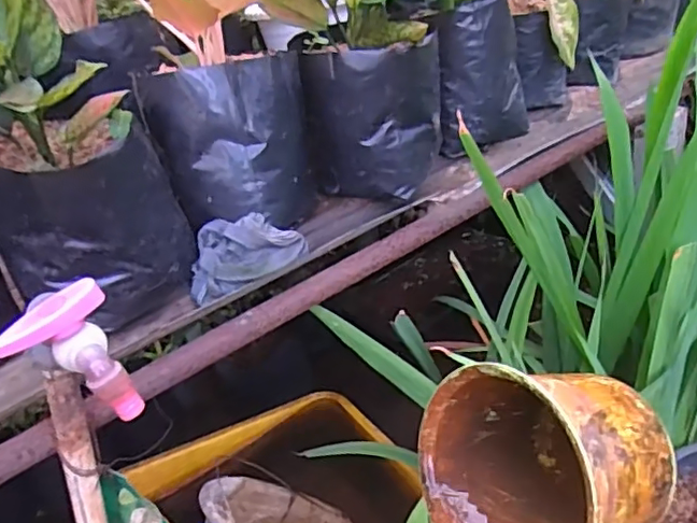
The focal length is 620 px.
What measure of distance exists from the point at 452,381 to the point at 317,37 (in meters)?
0.43

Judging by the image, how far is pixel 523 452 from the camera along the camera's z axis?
0.46 meters

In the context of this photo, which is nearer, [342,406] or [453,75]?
[453,75]

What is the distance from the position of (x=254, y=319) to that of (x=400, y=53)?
0.29 metres

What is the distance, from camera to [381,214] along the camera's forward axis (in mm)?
681

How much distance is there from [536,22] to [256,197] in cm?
44.5

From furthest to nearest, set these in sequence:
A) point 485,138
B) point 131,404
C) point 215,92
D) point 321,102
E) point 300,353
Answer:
point 300,353 > point 485,138 > point 321,102 > point 215,92 > point 131,404

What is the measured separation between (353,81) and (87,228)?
291mm

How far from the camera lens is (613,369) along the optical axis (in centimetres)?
79.2

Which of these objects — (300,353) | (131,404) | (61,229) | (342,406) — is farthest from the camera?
(300,353)

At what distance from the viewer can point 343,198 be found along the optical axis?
2.327 feet

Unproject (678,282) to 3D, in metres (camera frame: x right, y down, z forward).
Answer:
(0.325, 0.021, 0.598)

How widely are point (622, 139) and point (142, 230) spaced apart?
0.47m

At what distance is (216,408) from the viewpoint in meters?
1.36

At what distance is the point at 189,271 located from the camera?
0.60m

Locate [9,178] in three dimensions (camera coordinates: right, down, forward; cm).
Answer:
(-25.6, -6.3, 48.2)

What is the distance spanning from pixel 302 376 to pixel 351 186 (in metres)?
0.75

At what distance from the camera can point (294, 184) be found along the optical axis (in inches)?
24.65

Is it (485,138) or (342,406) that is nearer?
(485,138)

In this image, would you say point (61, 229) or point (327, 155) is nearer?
point (61, 229)

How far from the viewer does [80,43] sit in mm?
761

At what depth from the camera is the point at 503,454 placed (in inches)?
18.24

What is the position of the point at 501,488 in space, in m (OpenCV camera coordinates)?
(0.113, 0.167, 0.452)
